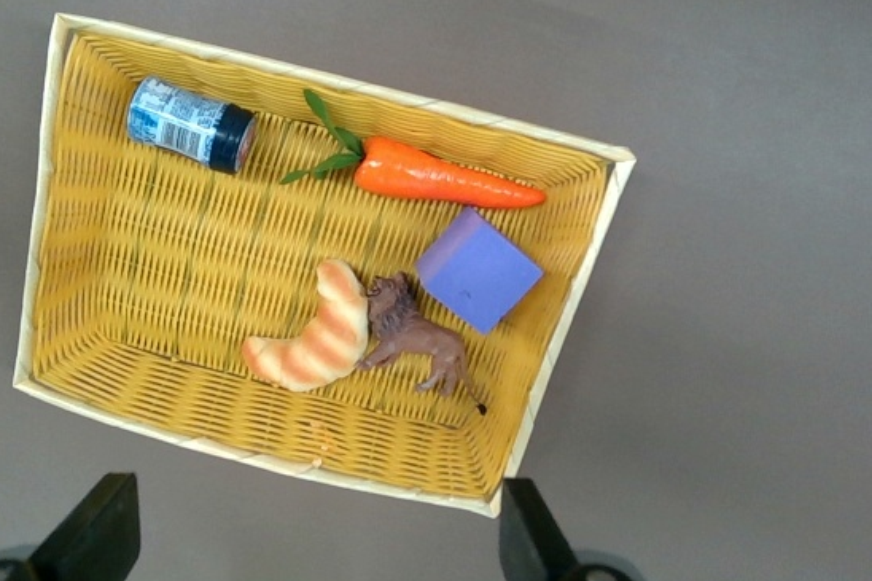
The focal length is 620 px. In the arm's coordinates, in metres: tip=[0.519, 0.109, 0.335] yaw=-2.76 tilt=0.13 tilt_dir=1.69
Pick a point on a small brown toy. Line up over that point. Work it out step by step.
Small brown toy: pixel (400, 328)
Spot straight below the gripper: (362, 242)
Gap right in the picture ~ 0.028 m
Gap up in the picture ~ -0.062 m
Picture right, in the arm's axes = (cos(yaw), sin(yaw)) = (cos(-2.76), sin(-2.76)) = (-0.928, -0.372)
Picture up, in the arm's axes = (-sin(yaw), cos(yaw)) = (0.372, -0.928)
Move = gap right * picture right + gap up * picture up = 0.028 * (-0.928, -0.372) + (-0.062) * (0.372, -0.928) = (-0.049, 0.047) m
New position = tip + move = (0.519, 0.109) + (-0.049, 0.047) = (0.470, 0.156) m
Distance to move = sqrt((-0.049)**2 + 0.047**2) = 0.068 m
Lined up before the move (within 0.02 m)? 0.068 >= 0.02, so no
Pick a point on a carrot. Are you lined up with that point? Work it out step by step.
Carrot: pixel (397, 169)
Spot straight below the gripper: (362, 242)
Gap right in the picture ~ 0.025 m
Gap up in the picture ~ 0.060 m
Picture right, in the arm's axes = (cos(yaw), sin(yaw)) = (cos(-2.76), sin(-2.76)) = (-0.928, -0.372)
Picture up, in the arm's axes = (-sin(yaw), cos(yaw)) = (0.372, -0.928)
Move = gap right * picture right + gap up * picture up = 0.025 * (-0.928, -0.372) + 0.060 * (0.372, -0.928) = (-0.001, -0.065) m
New position = tip + move = (0.519, 0.109) + (-0.001, -0.065) = (0.518, 0.044) m
Distance to move = sqrt((-0.001)**2 + (-0.065)**2) = 0.065 m
Lined up (within 0.02 m)? 0.065 >= 0.02, so no
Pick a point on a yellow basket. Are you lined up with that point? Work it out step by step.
Yellow basket: pixel (166, 260)
Spot straight below the gripper: (362, 242)
Gap right in the picture ~ -0.159 m
Gap up in the picture ~ -0.015 m
Picture right, in the arm's axes = (cos(yaw), sin(yaw)) = (cos(-2.76), sin(-2.76)) = (-0.928, -0.372)
Picture up, in the arm's axes = (-sin(yaw), cos(yaw)) = (0.372, -0.928)
Move = gap right * picture right + gap up * picture up = -0.159 * (-0.928, -0.372) + (-0.015) * (0.372, -0.928) = (0.142, 0.073) m
New position = tip + move = (0.519, 0.109) + (0.142, 0.073) = (0.661, 0.182) m
Distance to move = sqrt(0.142**2 + 0.073**2) = 0.160 m
Lined up (within 0.02 m)? 0.160 >= 0.02, so no
